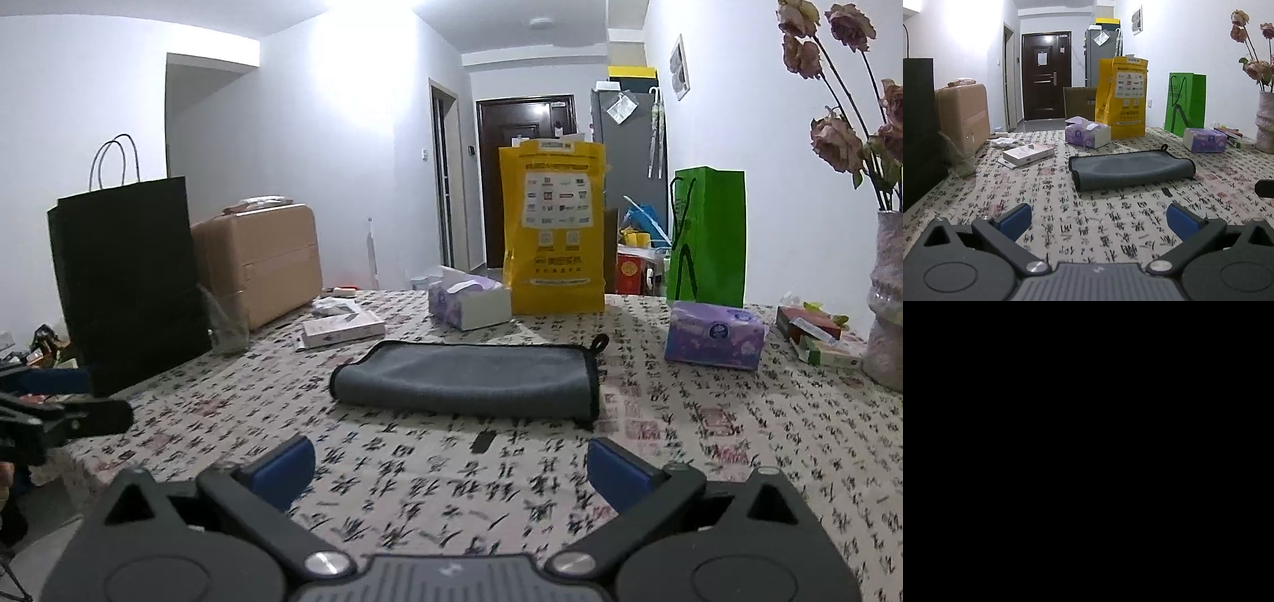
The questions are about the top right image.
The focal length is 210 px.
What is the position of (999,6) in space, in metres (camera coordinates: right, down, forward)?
(-1.505, -2.363, 2.678)

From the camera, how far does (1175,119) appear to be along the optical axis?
0.856 m

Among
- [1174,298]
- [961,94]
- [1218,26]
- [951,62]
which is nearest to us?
[1174,298]

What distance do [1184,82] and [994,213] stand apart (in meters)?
0.800

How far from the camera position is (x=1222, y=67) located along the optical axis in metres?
0.985

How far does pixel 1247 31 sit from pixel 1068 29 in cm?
445.8

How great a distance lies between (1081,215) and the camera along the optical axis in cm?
35.7

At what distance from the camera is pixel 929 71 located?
0.390 m

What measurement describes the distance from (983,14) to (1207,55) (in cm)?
292.1

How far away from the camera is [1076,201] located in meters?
0.399

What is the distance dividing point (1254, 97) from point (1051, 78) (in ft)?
14.604

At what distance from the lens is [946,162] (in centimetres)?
48.0

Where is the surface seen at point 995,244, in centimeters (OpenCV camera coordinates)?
(-3.5, 3.5, 6.9)

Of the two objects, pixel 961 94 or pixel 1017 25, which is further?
pixel 1017 25

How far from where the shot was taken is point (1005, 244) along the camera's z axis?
7.1cm

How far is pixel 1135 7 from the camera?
2.261m

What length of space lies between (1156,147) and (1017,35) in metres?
4.736

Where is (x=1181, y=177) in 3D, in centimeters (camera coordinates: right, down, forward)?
(21.8, 6.4, 46.6)

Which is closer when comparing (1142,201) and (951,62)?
(1142,201)

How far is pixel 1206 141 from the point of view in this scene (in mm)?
619

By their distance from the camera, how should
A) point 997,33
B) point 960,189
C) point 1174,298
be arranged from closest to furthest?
point 1174,298
point 960,189
point 997,33

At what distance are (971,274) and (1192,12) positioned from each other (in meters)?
1.689

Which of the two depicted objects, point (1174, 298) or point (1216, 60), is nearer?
point (1174, 298)
